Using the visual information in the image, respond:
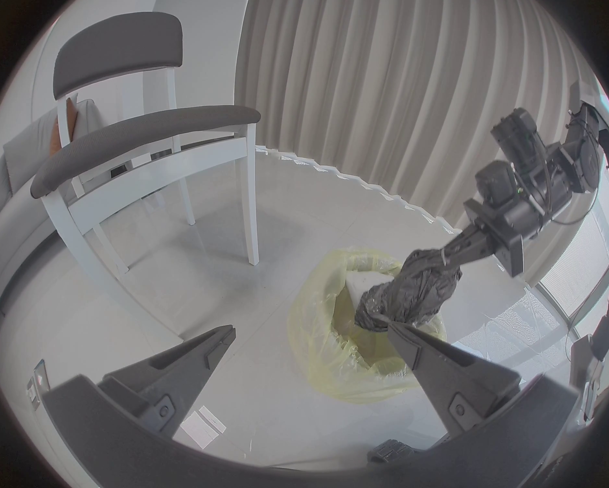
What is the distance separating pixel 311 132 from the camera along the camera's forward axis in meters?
1.329

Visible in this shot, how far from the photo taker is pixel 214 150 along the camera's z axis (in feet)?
0.790

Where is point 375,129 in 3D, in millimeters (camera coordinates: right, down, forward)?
(528, -851, 1041)

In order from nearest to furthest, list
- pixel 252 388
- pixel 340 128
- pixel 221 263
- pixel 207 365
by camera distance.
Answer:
pixel 207 365, pixel 252 388, pixel 221 263, pixel 340 128

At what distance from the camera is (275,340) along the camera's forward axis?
40.3 centimetres

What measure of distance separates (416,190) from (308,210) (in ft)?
2.758

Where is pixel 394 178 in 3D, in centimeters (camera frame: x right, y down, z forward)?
(67.3, -48.8, 111.2)

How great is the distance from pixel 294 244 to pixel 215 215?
1.341 ft

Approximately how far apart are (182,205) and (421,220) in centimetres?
150.6

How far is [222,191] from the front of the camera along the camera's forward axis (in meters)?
0.912

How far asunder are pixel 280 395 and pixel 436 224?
1.363 metres

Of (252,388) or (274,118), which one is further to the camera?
(274,118)

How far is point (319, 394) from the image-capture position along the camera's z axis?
12.57 inches

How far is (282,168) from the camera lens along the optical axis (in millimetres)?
1304

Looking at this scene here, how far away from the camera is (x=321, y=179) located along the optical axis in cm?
124.0

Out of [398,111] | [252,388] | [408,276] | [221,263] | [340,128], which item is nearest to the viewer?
[408,276]

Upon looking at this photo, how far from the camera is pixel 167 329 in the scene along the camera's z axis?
35.6 cm

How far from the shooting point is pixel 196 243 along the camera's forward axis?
1.966 ft

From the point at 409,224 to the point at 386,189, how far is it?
1.317 feet

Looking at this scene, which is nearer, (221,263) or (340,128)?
(221,263)

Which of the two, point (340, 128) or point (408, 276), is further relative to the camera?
point (340, 128)

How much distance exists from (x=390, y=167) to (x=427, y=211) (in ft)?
1.451

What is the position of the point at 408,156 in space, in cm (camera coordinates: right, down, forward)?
(73.1, -61.6, 98.3)
